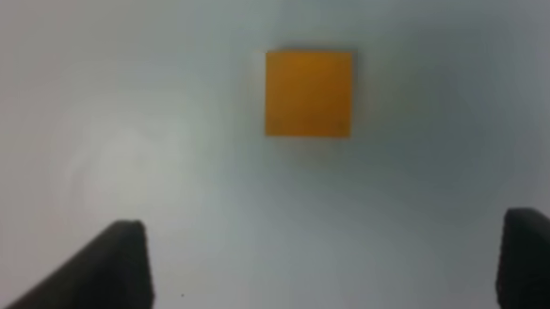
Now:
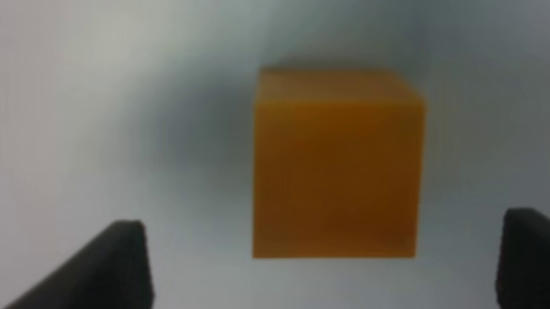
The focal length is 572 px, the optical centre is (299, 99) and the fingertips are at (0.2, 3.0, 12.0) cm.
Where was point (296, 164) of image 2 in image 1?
[287, 85]
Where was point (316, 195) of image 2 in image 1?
[298, 102]
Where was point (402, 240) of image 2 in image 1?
[342, 127]
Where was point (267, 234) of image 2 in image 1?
[273, 122]
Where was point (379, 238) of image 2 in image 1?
[330, 126]
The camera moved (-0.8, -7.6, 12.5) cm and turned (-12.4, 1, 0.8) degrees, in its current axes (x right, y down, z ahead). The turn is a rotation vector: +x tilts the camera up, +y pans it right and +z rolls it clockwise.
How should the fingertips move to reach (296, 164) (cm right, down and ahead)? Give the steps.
In image 1: (287, 85)
Lens distortion: small
With the camera's turn undone = (287, 85) rotated by (12.4, -1, -0.8) degrees = (275, -41)
Parallax in y = -41 - 164 = -205 px
Pixels from centre = -41 - 99 = -140 px
Depth = (focal length * move down - pixels from centre * move ahead) / parallax = (572 * (-7.6) - (-140) * 12.5) / (-205) = (-4347.2 - (-1750)) / (-205) = -2597.2 / (-205) = 12.7 cm
Right of the camera = (x - centre x) * depth / focal length = (296 - 299) * 12.7 / 572 = -0.1 cm
Down from the camera = (y - centre y) * depth / focal length = (164 - 99) * 12.7 / 572 = 1.4 cm
From the fingertips = (right, down, depth) - fingertips = (-0.1, 1.4, 12.7) - (0.2, 3.0, 12.0) = (-0.3, -1.6, 0.7) cm
Between the fingers? maybe
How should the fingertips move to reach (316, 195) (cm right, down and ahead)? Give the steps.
In image 1: (298, 102)
Lens distortion: small
With the camera's turn undone = (298, 102) rotated by (12.4, -1, -0.8) degrees = (287, -24)
Parallax in y = -24 - 195 = -219 px
Pixels from centre = -24 - 99 = -123 px
Depth = (focal length * move down - pixels from centre * move ahead) / parallax = (572 * (-7.6) - (-123) * 12.5) / (-219) = (-4347.2 - (-1537.5)) / (-219) = -2809.7 / (-219) = 12.8 cm
Right of the camera = (x - centre x) * depth / focal length = (316 - 299) * 12.8 / 572 = 0.4 cm
Down from the camera = (y - centre y) * depth / focal length = (195 - 99) * 12.8 / 572 = 2.1 cm
From the fingertips = (right, down, depth) - fingertips = (0.4, 2.1, 12.8) - (0.2, 3.0, 12.0) = (0.2, -0.9, 0.8) cm
Between the fingers? maybe
